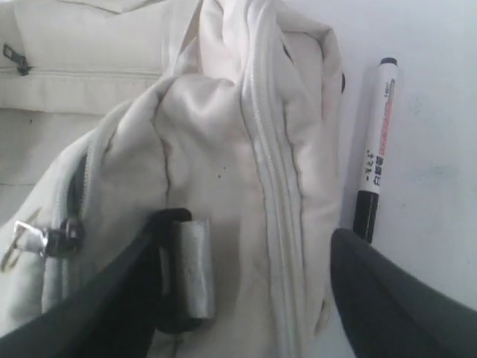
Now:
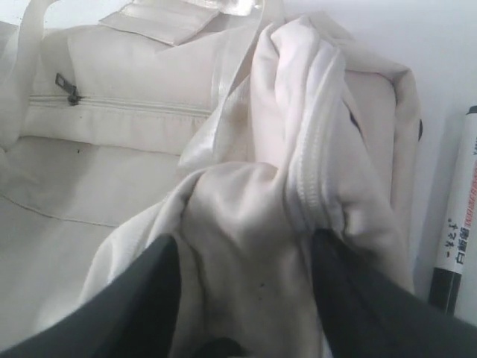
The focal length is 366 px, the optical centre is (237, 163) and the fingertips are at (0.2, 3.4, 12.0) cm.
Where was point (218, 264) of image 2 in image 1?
[184, 154]
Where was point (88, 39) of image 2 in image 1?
[36, 10]
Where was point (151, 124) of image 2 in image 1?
[105, 89]
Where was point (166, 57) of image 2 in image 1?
[116, 24]
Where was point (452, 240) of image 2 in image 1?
[370, 167]
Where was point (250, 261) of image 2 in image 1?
[213, 149]
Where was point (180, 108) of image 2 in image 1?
[133, 71]
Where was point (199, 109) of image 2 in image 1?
[151, 71]
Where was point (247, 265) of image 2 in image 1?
[209, 154]
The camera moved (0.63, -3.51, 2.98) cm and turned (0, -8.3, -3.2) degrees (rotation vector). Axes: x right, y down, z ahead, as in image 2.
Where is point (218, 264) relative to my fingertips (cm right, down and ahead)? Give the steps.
Match in image 1: (184, 154)
Lens distortion: small
Corrected for the turn = (184, 154) rotated by (0, 8.3, 3.2) degrees = (238, 153)
Shift in y = 153 - 264 = -111 px
Pixels from centre = 153 - 163 = -10 px
Depth = (focal length · move down - pixels from centre · move ahead) / shift = (366 · (-3.51) - (-10) · 2.98) / (-111) = (-1284.66 - (-29.8)) / (-111) = -1254.86 / (-111) = 11.3 cm
Right of the camera = (x - centre x) · depth / focal length = (218 - 237) · 11.3 / 366 = -0.6 cm
Down from the camera = (y - centre y) · depth / focal length = (264 - 163) · 11.3 / 366 = 3.1 cm
Offset = (right, down, depth) - fingertips = (-0.6, 3.1, 11.3) - (0.2, 3.4, 12.0) = (-0.8, -0.3, -0.7) cm
Would closing now pinch that exact spot? yes
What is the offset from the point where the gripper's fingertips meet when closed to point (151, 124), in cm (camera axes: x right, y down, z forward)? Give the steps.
Match in image 1: (105, 89)
Lens distortion: small
Corrected for the turn = (105, 89) rotated by (0, 8.3, 3.2) degrees = (166, 86)
Shift in y = 86 - 124 = -38 px
Pixels from centre = 86 - 163 = -77 px
Depth = (focal length · move down - pixels from centre · move ahead) / shift = (366 · (-3.51) - (-77) · 2.98) / (-38) = (-1284.66 - (-229.46)) / (-38) = -1055.2 / (-38) = 27.8 cm
Right of the camera = (x - centre x) · depth / focal length = (151 - 237) · 27.8 / 366 = -6.5 cm
Down from the camera = (y - centre y) · depth / focal length = (124 - 163) · 27.8 / 366 = -3.0 cm
Offset = (right, down, depth) - fingertips = (-6.5, -3.0, 27.8) - (0.2, 3.4, 12.0) = (-6.7, -6.4, 15.8) cm
Would closing now pinch that exact spot? no
